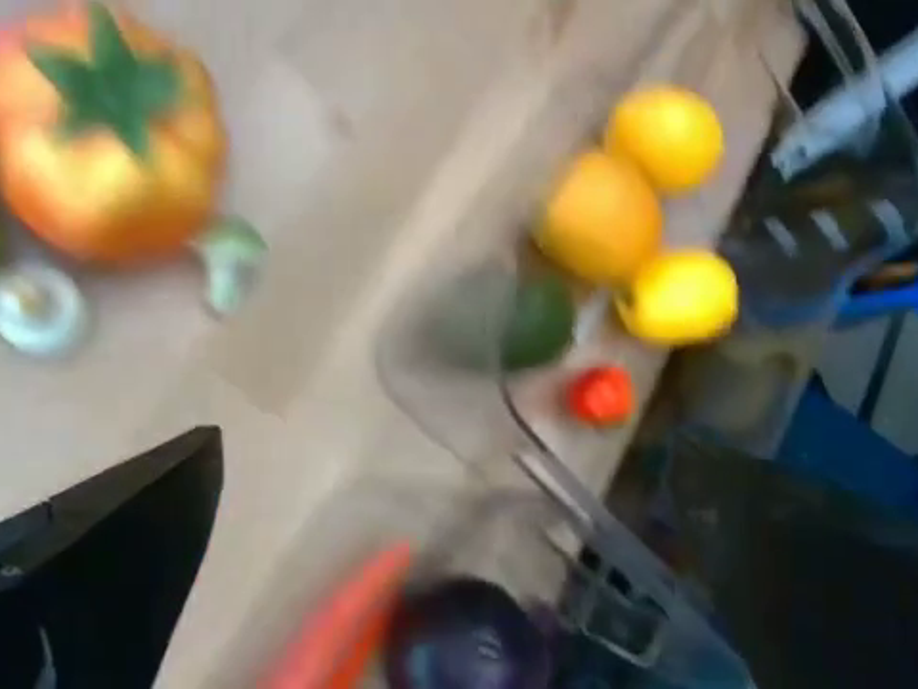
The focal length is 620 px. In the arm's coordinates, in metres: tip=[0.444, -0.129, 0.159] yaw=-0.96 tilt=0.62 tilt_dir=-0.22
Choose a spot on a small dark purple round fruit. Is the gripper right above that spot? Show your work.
Small dark purple round fruit: at (467, 642)
Spot straight below the gripper: (207, 418)
Gap right in the picture ≈ 0.100 m
Gap up in the picture ≈ -0.096 m
Picture right, in the arm's axes = (cos(yaw), sin(yaw)) = (cos(-0.96), sin(-0.96)) = (0.574, -0.819)
Picture up, in the arm's axes = (-sin(yaw), cos(yaw)) = (0.819, 0.574)
Move = gap right * picture right + gap up * picture up = 0.100 * (0.574, -0.819) + (-0.096) * (0.819, 0.574) = (-0.021, -0.137) m
Target = tip + move = (0.444, -0.129) + (-0.021, -0.137) = (0.423, -0.266) m
Distance to move = sqrt((-0.021)^2 + (-0.137)^2) = 0.139 m
Lined up (within 0.02 m)? 0.139 >= 0.02, so no
